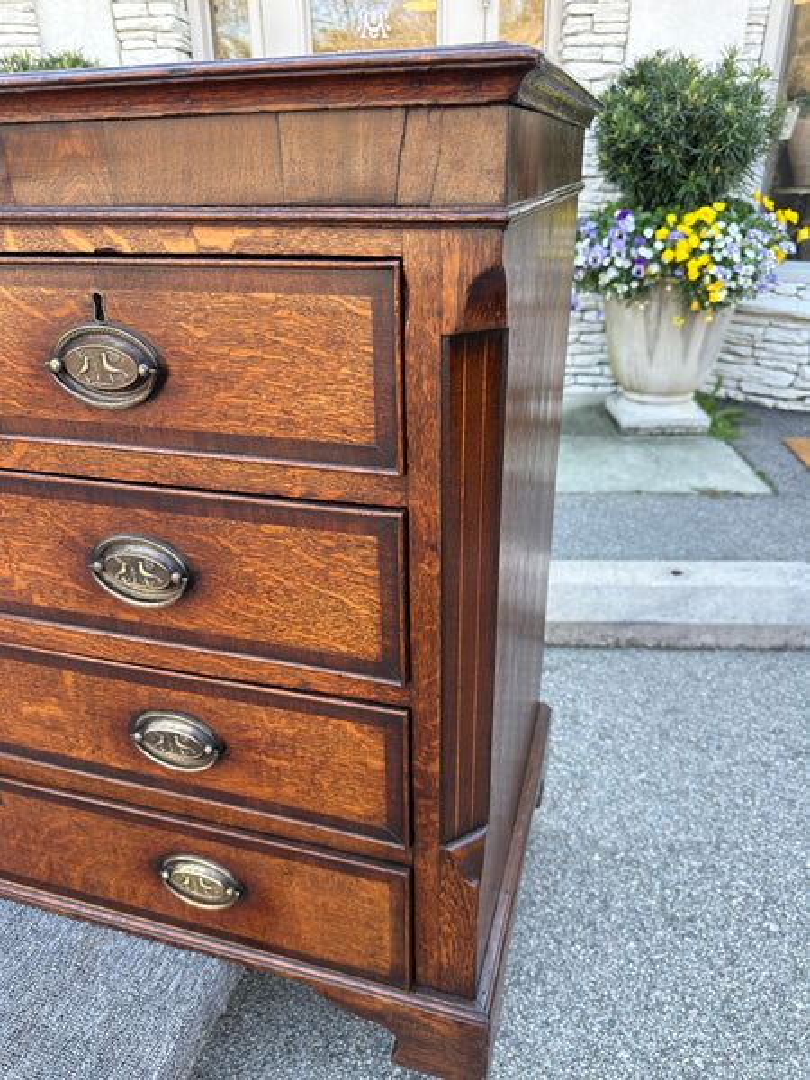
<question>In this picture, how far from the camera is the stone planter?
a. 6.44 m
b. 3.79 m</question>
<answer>b</answer>
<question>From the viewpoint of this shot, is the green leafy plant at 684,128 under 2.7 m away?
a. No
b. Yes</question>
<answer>a</answer>
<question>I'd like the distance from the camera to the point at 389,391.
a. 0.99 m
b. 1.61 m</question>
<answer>b</answer>
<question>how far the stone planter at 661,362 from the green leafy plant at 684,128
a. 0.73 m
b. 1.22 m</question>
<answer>a</answer>
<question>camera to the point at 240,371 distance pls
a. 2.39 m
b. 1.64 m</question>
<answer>b</answer>
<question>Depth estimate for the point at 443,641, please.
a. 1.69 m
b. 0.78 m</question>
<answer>a</answer>
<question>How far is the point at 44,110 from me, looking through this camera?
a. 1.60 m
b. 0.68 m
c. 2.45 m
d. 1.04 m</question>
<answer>a</answer>
